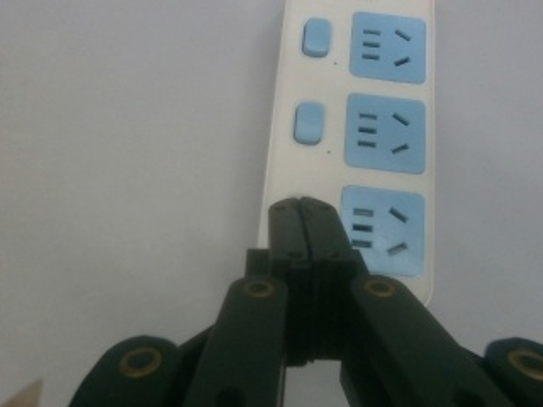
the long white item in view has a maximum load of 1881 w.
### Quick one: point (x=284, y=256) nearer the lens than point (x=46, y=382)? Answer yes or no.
Yes.

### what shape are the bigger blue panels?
roughly square, rounded corners

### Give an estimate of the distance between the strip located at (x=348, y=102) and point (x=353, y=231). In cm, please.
I get 5.6 cm.

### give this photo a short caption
gripper over a power strip

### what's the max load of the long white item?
its maximum load is 1881 w.

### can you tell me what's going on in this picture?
a black gripper is over one end of a white power strip with blue sockets and switches, lying on a plain pale surface.

